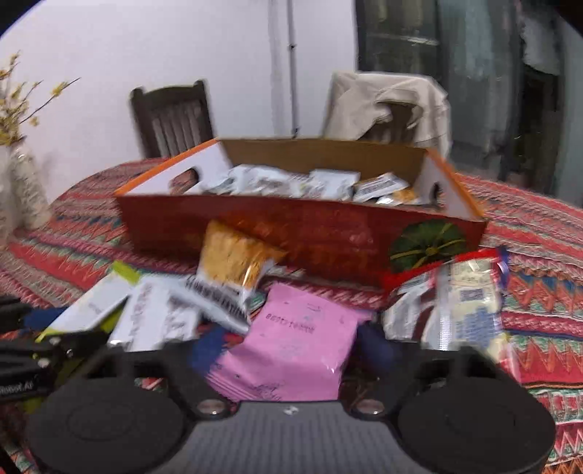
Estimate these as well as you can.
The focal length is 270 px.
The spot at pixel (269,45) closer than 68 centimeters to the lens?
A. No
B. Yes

A.

